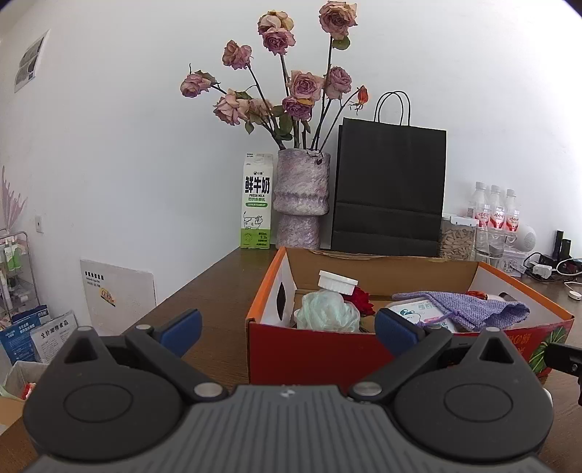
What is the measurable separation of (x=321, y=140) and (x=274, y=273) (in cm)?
48.5

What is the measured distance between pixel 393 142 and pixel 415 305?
17.94 inches

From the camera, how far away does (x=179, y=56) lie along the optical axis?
683 mm

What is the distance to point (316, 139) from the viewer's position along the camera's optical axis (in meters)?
0.566

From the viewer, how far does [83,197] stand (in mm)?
848

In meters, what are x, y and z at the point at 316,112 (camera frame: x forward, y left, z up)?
(0.618, -0.068, 0.323)

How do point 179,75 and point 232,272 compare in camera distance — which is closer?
point 232,272

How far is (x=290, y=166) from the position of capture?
59.1cm

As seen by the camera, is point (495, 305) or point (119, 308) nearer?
point (495, 305)

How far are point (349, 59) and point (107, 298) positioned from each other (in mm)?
1206

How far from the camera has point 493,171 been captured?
1.991 feet

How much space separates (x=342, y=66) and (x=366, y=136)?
25.4cm

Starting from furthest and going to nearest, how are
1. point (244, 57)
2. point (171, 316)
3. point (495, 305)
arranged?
point (244, 57)
point (171, 316)
point (495, 305)

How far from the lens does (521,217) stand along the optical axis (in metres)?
0.609

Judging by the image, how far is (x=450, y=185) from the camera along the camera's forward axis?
0.643m

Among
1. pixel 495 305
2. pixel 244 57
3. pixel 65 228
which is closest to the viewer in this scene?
pixel 495 305

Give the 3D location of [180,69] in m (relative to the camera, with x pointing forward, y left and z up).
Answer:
(0.692, 0.347, 0.559)

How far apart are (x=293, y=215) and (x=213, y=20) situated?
712 millimetres

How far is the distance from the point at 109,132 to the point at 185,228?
0.495 metres

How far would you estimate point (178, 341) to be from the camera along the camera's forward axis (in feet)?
0.354

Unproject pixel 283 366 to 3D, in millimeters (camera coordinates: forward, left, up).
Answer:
(176, 3, -86)

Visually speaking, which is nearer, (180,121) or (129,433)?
(129,433)

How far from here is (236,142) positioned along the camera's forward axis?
0.716 m
